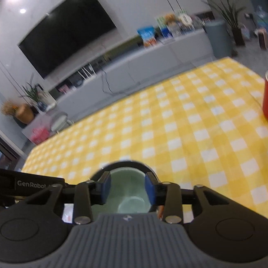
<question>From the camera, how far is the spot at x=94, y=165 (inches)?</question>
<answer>That's 15.9 in.</answer>
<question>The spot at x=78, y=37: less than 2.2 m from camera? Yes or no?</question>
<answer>yes</answer>
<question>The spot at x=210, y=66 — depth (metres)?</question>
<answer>Roughly 0.479 m from the viewpoint.</answer>
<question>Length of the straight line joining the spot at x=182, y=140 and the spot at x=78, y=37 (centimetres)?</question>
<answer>Close to 172.4 cm.</answer>
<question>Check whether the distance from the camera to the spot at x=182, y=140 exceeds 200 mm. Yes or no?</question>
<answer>yes</answer>
